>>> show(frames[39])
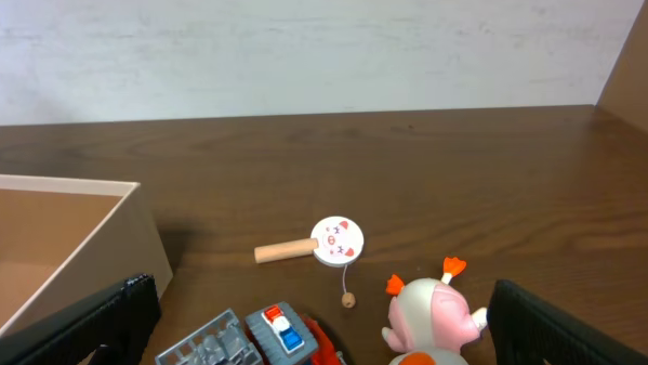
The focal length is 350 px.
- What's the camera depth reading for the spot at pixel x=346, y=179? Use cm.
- 44.5 centimetres
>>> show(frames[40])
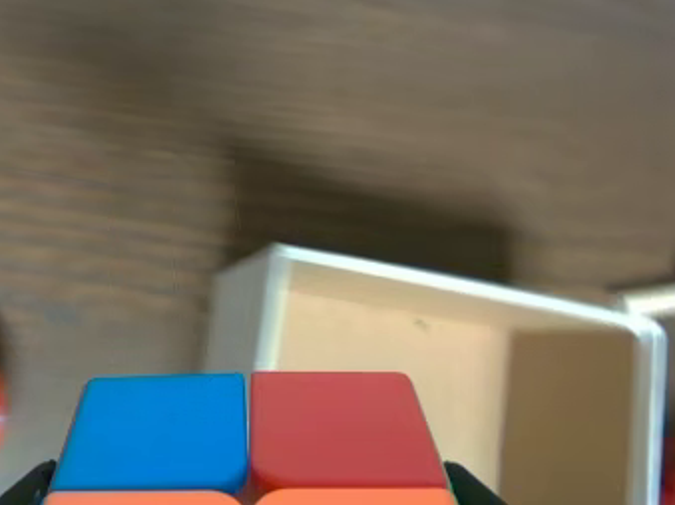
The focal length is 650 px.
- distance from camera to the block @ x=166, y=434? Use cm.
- 8.1 centimetres
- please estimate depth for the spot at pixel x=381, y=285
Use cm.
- 29.5 centimetres
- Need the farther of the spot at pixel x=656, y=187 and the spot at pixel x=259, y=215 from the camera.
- the spot at pixel x=656, y=187
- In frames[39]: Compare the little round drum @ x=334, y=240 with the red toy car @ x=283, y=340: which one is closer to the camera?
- the red toy car
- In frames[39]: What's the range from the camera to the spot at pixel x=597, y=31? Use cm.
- 56.8 centimetres
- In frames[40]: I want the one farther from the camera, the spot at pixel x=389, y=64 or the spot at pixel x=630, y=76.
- the spot at pixel x=630, y=76
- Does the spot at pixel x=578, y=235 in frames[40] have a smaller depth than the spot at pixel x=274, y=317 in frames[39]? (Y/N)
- N
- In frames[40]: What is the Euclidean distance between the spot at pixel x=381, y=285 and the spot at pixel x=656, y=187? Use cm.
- 26.7 centimetres
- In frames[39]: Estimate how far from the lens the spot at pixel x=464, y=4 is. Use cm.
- 53.1 centimetres
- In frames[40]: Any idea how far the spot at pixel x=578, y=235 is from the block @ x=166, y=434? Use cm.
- 39.8 centimetres
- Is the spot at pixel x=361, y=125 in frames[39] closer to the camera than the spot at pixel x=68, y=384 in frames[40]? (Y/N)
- N
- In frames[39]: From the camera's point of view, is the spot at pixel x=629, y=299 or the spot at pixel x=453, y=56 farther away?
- the spot at pixel x=453, y=56
